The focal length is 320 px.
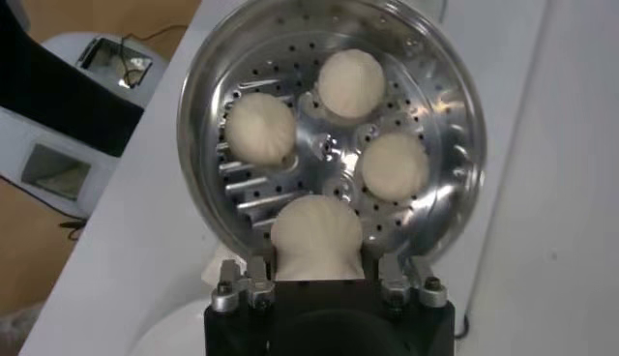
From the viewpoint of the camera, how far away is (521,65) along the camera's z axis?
24.19 inches

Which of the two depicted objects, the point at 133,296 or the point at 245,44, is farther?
the point at 133,296

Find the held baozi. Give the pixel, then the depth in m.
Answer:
(316, 237), 0.229 m

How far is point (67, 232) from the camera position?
1.095 m

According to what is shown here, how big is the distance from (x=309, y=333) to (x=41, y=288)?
4.413 ft

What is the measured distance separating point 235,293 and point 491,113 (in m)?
0.603

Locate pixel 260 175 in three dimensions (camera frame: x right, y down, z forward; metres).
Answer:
(-0.057, -0.009, 0.353)

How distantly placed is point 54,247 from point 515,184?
1368 millimetres

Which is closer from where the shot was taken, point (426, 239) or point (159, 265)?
point (426, 239)

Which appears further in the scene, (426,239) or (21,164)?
(21,164)

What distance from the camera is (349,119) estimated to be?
0.357 m

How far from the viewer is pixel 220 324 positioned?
131 mm

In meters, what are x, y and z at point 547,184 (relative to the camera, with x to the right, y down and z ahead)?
(0.360, 0.001, 0.481)

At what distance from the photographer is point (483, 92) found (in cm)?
59.1

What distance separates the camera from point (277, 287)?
159mm

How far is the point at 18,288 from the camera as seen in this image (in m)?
1.054

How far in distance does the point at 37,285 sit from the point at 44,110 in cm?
66.2

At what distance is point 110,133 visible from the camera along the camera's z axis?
91.9 cm
